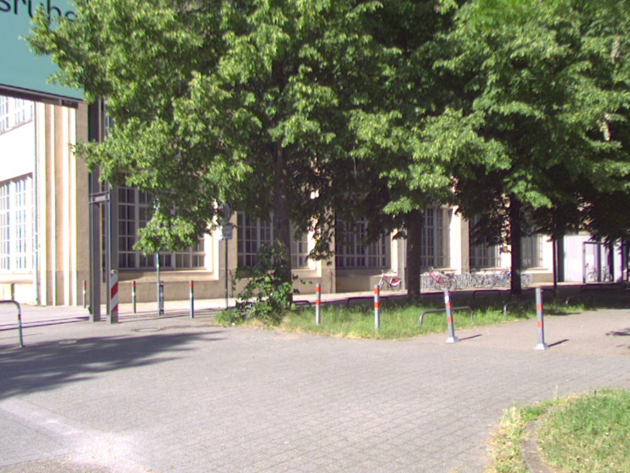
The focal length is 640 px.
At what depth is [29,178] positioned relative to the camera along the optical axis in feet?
76.9

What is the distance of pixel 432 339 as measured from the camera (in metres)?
11.8

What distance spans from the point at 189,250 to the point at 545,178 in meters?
8.26

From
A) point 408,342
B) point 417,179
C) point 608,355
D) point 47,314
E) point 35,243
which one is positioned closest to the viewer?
point 608,355

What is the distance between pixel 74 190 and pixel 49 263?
253 cm

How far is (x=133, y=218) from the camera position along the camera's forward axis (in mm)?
23433

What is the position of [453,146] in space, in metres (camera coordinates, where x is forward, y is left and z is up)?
(12.00, -2.53, 1.61)

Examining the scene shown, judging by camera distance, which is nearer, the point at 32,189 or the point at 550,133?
the point at 550,133

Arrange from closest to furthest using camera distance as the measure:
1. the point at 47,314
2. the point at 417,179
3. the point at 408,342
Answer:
1. the point at 408,342
2. the point at 417,179
3. the point at 47,314

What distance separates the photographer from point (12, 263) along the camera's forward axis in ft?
80.1

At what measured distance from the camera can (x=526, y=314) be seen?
55.6 ft

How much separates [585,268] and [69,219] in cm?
3542

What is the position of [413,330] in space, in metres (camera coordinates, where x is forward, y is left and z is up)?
(12.26, -1.89, -1.76)

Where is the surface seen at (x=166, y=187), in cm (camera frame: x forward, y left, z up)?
(1180, 276, 87)

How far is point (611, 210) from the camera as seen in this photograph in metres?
22.8

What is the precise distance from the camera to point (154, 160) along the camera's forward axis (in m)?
11.2

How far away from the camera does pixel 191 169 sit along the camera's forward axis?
1254 centimetres

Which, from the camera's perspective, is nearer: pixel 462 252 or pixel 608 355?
pixel 608 355

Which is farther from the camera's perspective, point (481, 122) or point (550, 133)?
point (550, 133)

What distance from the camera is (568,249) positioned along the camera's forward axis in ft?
166

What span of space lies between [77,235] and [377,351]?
46.7ft

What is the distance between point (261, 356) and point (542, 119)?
30.6 feet

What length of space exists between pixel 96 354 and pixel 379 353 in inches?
191
